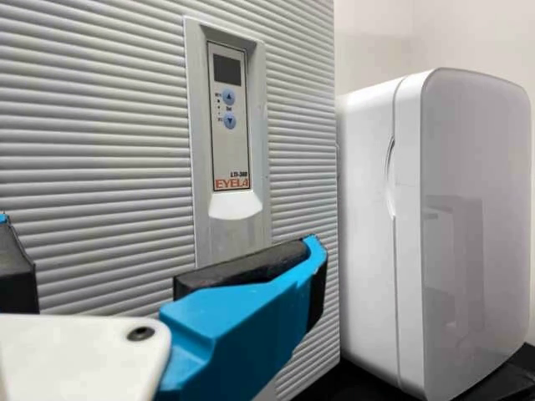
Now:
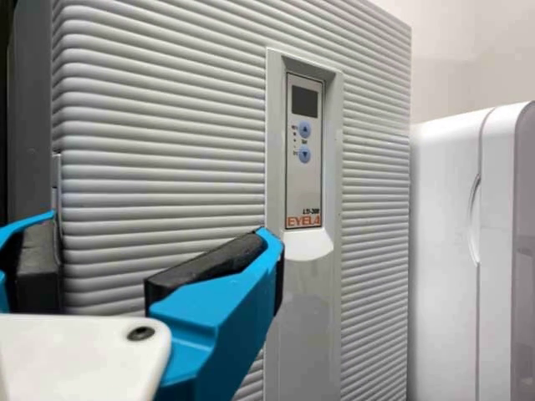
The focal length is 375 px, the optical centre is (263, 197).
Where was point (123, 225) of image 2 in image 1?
[44, 188]
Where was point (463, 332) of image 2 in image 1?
[385, 279]
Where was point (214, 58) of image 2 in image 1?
[130, 25]
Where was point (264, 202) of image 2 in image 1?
[190, 166]
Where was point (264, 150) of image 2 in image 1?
[187, 116]
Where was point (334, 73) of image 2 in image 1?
[255, 43]
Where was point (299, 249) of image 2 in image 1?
[228, 209]
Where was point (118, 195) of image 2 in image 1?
[37, 159]
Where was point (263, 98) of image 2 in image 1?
[183, 65]
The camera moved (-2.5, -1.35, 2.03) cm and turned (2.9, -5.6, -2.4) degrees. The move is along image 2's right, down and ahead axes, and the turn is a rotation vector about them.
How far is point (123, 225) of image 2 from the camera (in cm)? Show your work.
Same point in image 1: (44, 188)
Lens distortion: small
Corrected for the turn = (44, 188) rotated by (-2.9, 5.6, 2.4) degrees = (91, 199)
Parallax in x = 91 - 123 = -32 px
Pixels from centre = 91 - 263 = -172 px
Depth = (focal length * move right - pixels from centre * move ahead) / parallax = (375 * (-2.5) - (-172) * 2.03) / (-32) = (-937.5 - (-349.16)) / (-32) = -588.34 / (-32) = 18.4 cm
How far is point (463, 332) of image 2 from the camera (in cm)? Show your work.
Same point in image 1: (385, 279)
Lens distortion: small
Corrected for the turn = (385, 279) rotated by (-2.9, 5.6, 2.4) degrees = (425, 309)
Parallax in x = 425 - 463 = -38 px
Pixels from centre = 425 - 263 = 162 px
Depth = (focal length * move right - pixels from centre * move ahead) / parallax = (375 * (-2.5) - 162 * 2.03) / (-38) = (-937.5 - 328.86) / (-38) = -1266.36 / (-38) = 33.3 cm
